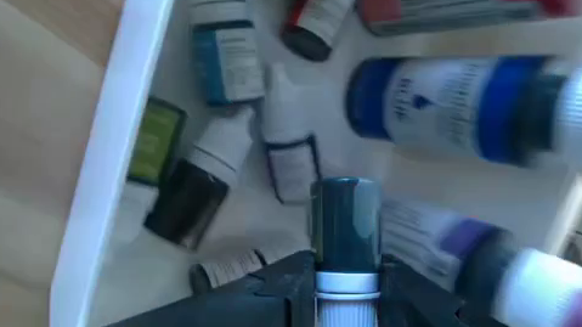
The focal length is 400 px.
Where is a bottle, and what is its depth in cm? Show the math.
Location: (226, 56)
Edge pixels: (193, 45), (255, 37)
Size in pixels = √((255 − 193)² + (45 − 37)²) = 63 px
Physical size ≈ 1.9 cm
Depth = focal length × physical size / size in pixels = 400 × 1.9 / 63 = 12.1 cm
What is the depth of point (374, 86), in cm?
14.6
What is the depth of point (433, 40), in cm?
17.0
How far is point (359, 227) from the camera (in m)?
0.095
